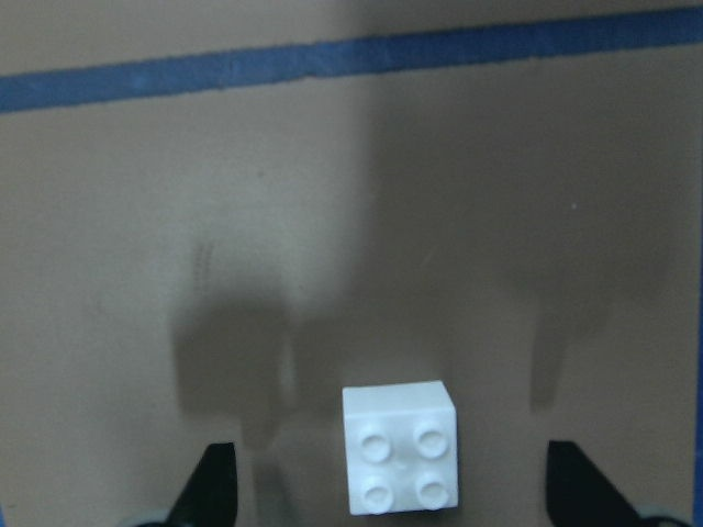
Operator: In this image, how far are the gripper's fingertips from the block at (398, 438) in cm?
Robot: 0.9 cm.
